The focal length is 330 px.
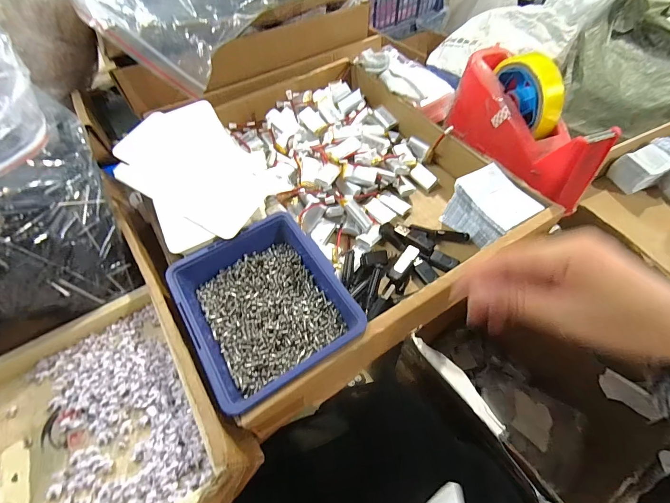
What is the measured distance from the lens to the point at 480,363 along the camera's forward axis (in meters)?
0.896

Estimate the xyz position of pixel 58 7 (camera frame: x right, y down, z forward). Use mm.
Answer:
(-340, -300, 402)

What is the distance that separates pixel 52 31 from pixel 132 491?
1.755 feet

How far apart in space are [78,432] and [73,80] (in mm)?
470

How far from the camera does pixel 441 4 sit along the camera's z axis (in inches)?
56.59

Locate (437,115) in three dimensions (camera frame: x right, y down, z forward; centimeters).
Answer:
(14.8, -19.6, 47.4)

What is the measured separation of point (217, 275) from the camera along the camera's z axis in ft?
1.000

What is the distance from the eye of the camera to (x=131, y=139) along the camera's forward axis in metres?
0.343

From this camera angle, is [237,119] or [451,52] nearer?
[237,119]

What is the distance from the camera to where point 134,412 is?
0.271 metres

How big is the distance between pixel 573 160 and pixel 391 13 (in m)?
1.370

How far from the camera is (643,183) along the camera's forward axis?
56.4cm

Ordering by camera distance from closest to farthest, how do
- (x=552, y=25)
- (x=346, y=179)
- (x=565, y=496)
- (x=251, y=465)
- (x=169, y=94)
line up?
(x=251, y=465) < (x=346, y=179) < (x=169, y=94) < (x=565, y=496) < (x=552, y=25)

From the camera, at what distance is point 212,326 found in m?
0.277

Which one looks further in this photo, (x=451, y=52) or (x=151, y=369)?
(x=451, y=52)

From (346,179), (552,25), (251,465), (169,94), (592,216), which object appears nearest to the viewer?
(251,465)

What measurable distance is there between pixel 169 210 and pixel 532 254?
304 mm

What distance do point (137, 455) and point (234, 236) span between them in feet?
0.616

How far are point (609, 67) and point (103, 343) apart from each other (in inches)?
51.58

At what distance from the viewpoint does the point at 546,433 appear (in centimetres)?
70.5

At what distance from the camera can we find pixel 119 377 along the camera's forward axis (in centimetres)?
28.4

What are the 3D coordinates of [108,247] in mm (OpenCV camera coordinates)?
(-214, -4, 309)

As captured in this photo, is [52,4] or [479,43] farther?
[479,43]
